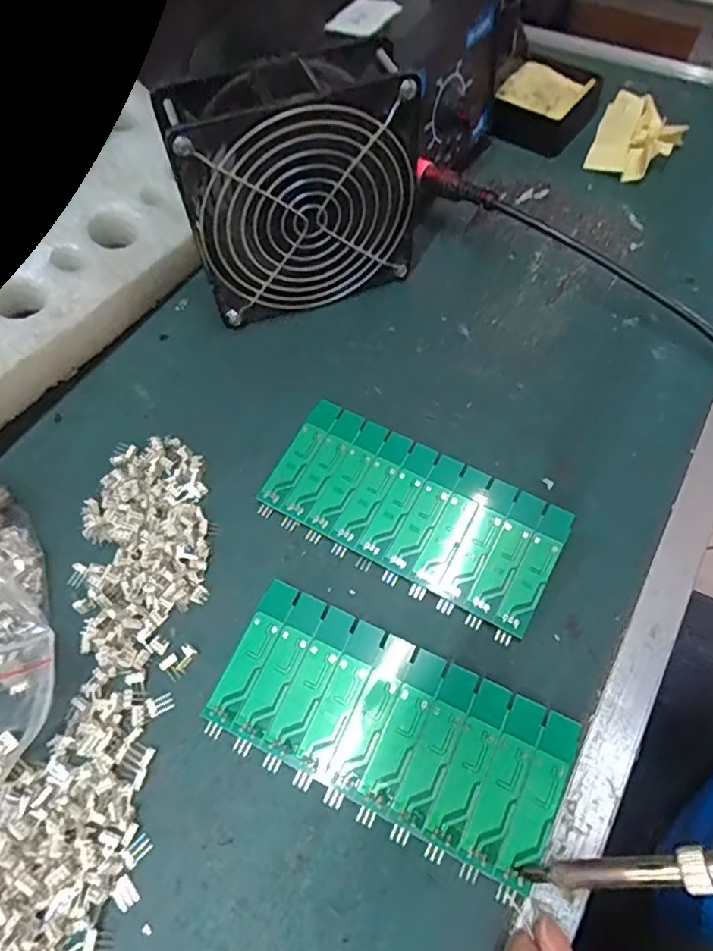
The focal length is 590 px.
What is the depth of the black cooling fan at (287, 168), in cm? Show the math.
Edge pixels: (168, 155), (422, 83)
Physical span ≈ 14.1 cm
Apparent span = √((422 − 168)² + (155 − 83)²) = 264 px
Distance from the camera = focal length × physical span ÷ apparent span = 590 × 14.1 ÷ 264 = 31.5 cm
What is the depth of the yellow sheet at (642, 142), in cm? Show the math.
Edge pixels: (654, 101), (620, 181)
Physical span ≈ 6.1 cm
Apparent span = √((654 − 620)² + (181 − 101)²) = 87 px
Distance from the camera = focal length × physical span ÷ apparent span = 590 × 6.1 ÷ 87 = 41.4 cm
